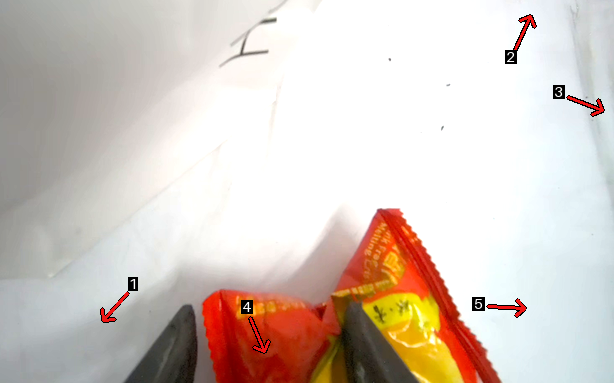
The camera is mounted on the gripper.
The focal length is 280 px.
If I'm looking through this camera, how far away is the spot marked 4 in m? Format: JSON {"estimate_m": 0.085}
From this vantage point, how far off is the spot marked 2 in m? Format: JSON {"estimate_m": 0.243}
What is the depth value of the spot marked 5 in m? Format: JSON {"estimate_m": 0.161}
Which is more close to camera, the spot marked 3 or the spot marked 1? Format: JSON {"estimate": "spot marked 1"}
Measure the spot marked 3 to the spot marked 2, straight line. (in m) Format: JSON {"estimate_m": 0.087}
